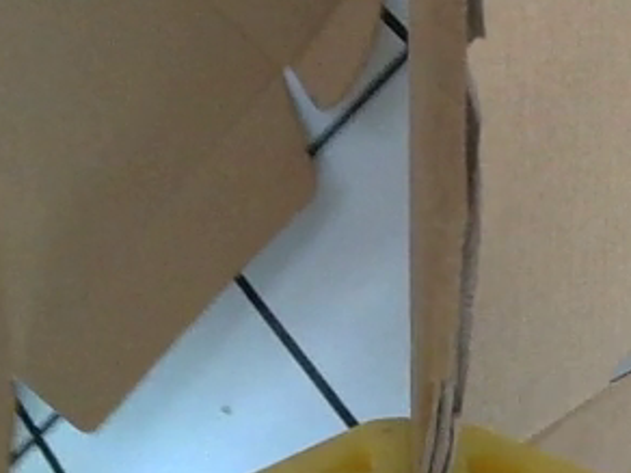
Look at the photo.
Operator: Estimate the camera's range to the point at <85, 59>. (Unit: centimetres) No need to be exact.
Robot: 34 cm
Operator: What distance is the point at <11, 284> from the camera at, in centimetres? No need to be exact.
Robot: 34 cm
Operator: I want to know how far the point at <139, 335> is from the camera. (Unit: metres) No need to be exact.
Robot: 0.32 m
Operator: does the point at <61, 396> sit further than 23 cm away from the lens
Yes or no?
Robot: yes
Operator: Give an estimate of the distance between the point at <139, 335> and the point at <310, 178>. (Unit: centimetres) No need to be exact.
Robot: 9 cm
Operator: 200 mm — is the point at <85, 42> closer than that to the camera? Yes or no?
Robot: no
